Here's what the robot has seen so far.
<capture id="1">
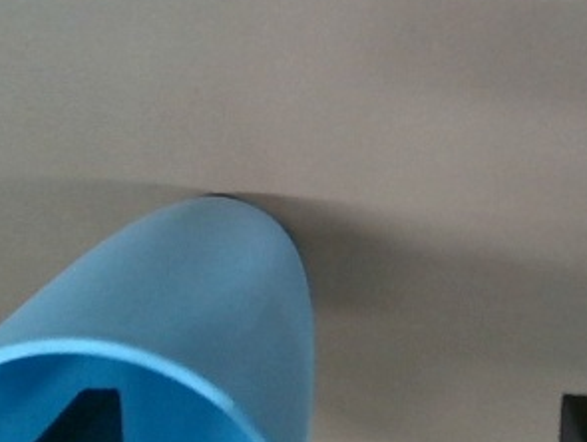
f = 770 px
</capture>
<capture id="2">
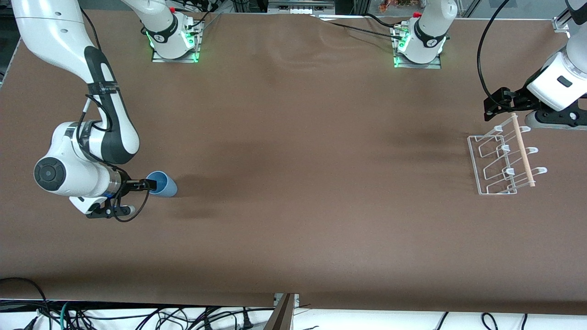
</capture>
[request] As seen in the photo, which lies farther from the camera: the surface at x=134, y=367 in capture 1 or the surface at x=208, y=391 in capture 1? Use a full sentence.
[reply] From the camera's viewpoint, the farther of the surface at x=134, y=367 in capture 1 and the surface at x=208, y=391 in capture 1 is the surface at x=134, y=367 in capture 1.
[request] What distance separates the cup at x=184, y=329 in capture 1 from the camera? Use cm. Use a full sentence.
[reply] Relative to the camera, the cup at x=184, y=329 in capture 1 sits at a depth of 15.7 centimetres.
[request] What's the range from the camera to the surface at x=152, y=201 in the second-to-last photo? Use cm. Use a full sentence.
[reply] The depth of the surface at x=152, y=201 in the second-to-last photo is 24.7 centimetres.
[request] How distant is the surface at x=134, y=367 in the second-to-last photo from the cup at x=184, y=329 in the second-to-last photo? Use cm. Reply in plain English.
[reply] Straight-line distance, the cup at x=184, y=329 in the second-to-last photo to the surface at x=134, y=367 in the second-to-last photo: 8.8 centimetres.
